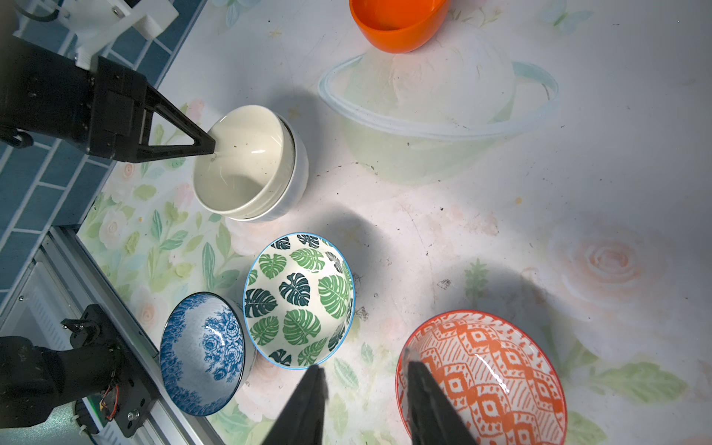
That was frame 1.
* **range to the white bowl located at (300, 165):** 26.6 cm.
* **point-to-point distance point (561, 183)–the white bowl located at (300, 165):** 25.9 cm.
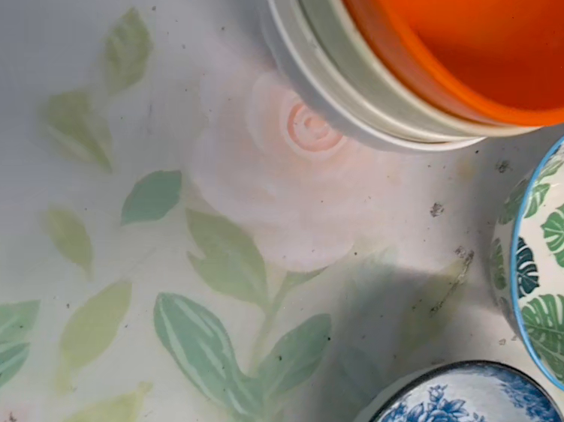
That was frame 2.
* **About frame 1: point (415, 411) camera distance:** 8.0 cm.
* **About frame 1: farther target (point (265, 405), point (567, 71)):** Point (265, 405).
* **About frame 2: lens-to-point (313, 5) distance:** 13.4 cm.
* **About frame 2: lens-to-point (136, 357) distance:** 21.4 cm.
